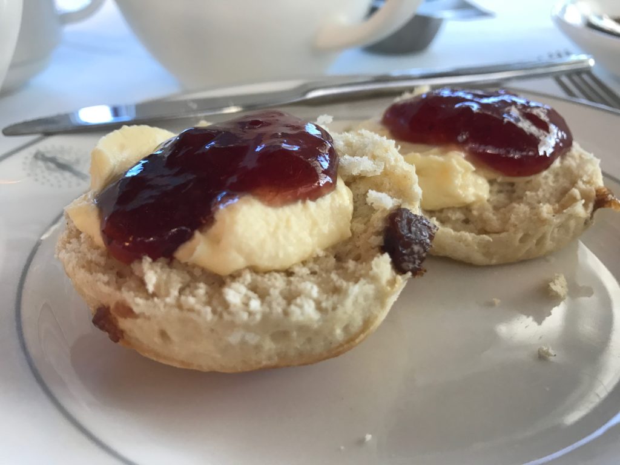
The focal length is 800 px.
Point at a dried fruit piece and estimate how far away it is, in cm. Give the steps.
Location: (408, 240)
Edges: (406, 208), (412, 274)
Size in the image = √((412 − 406)² + (274 − 208)²) = 66 px
Actual size ≈ 1.1 cm
Depth = focal length × actual size / size in the image = 800 × 1.1 / 66 = 13.3 cm
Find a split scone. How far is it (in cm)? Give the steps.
Location: (246, 241)
Edges: (56, 250), (435, 229)
Size in the image = √((435 − 56)² + (250 − 229)²) = 380 px
Actual size ≈ 6.3 cm
Depth = focal length × actual size / size in the image = 800 × 6.3 / 380 = 13.3 cm
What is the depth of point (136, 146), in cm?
15.2
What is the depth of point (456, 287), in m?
0.16
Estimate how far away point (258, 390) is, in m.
0.14
